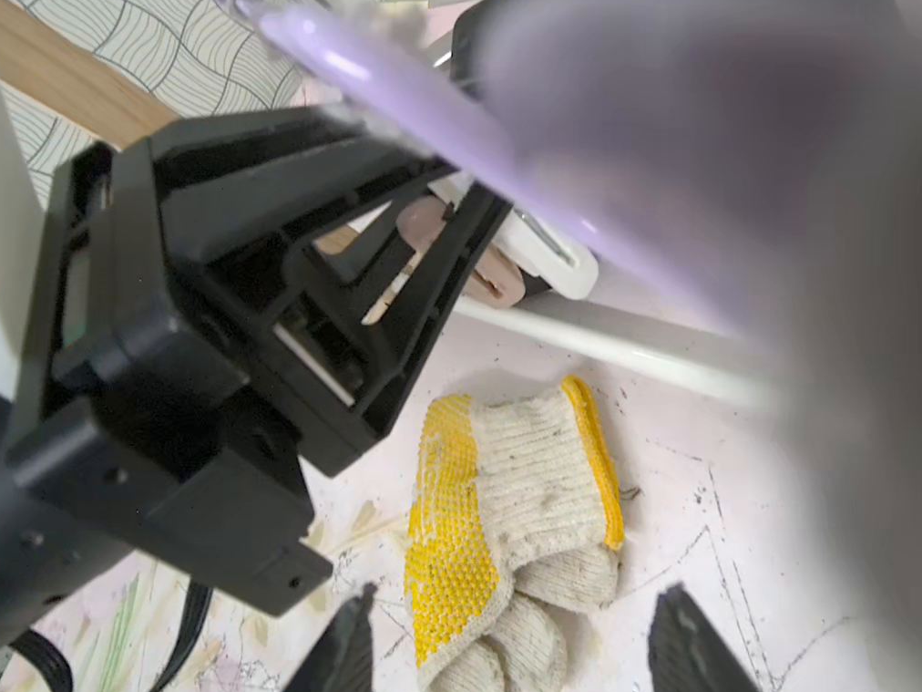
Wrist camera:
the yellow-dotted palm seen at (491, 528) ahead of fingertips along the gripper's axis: 15 centimetres
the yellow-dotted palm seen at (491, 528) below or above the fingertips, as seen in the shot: above
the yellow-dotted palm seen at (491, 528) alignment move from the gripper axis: left: 1 centimetre / down: 14 centimetres
